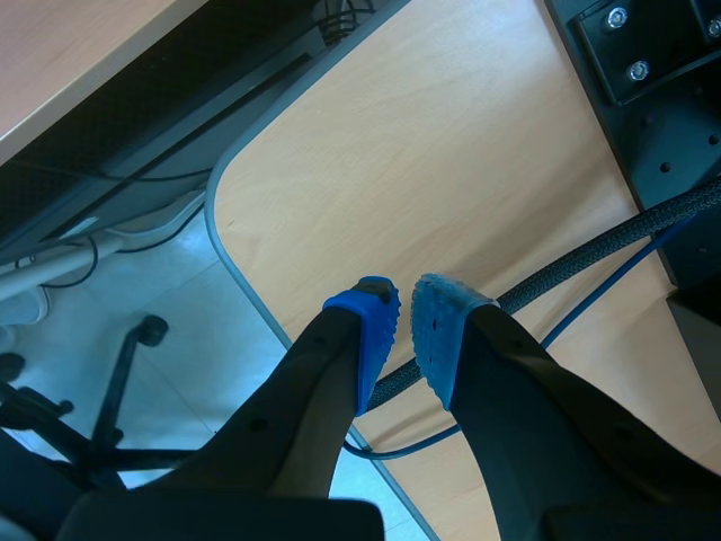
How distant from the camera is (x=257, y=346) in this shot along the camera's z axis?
1.056 meters

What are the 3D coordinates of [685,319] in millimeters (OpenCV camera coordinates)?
(201, 25, 274)

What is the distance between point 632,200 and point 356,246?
0.172 metres

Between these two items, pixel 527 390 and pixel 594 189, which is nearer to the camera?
pixel 527 390

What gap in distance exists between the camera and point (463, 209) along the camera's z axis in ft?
0.892

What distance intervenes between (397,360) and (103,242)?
829mm

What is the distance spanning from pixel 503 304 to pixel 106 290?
3.328 feet

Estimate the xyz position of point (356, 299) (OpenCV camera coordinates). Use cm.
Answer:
(-0.2, 0.5, 10.8)

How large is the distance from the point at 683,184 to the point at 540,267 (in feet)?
0.310

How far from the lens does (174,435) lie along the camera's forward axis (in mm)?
1138

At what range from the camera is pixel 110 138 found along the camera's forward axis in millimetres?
418

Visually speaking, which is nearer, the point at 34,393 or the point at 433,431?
the point at 433,431

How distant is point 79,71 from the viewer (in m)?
0.262

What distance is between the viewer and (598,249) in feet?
0.806

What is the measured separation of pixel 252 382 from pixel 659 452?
1096 millimetres

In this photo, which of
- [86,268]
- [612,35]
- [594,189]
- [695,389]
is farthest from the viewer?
[86,268]

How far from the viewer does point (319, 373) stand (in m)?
0.080

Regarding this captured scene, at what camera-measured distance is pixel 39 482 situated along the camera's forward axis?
69.7cm

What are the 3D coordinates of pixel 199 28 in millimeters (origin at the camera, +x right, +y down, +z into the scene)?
(-141, -215, 376)

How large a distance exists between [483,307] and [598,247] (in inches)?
7.01

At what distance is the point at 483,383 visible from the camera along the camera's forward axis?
0.093 metres

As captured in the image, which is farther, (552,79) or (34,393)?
(34,393)

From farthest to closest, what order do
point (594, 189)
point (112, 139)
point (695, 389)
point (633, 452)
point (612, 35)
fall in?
point (112, 139), point (695, 389), point (594, 189), point (612, 35), point (633, 452)
